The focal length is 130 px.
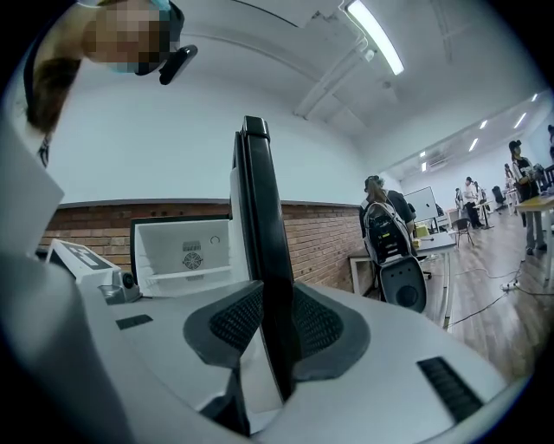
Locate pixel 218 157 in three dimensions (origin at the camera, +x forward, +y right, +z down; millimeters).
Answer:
(872, -440, -440)

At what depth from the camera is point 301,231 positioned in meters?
1.247

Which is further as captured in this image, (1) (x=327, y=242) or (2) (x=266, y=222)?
(1) (x=327, y=242)

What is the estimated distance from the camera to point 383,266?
784 mm

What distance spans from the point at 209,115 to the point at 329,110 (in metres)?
1.951

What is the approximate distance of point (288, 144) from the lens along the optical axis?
131.0cm

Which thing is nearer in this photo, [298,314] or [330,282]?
[298,314]

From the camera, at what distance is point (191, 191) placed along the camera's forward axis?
72.8 cm

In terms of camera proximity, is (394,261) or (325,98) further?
(325,98)

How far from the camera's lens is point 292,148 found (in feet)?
4.335

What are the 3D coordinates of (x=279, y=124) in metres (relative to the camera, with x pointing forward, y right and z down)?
(1.328, 0.012, -1.066)

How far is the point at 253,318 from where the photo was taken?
0.080 metres

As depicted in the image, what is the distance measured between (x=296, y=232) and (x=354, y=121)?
2509 mm

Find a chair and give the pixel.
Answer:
(464, 227)

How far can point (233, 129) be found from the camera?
3.263 ft

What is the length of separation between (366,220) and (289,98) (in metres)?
2.033

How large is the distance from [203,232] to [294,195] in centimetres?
80.9

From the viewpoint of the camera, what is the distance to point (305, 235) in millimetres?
1261
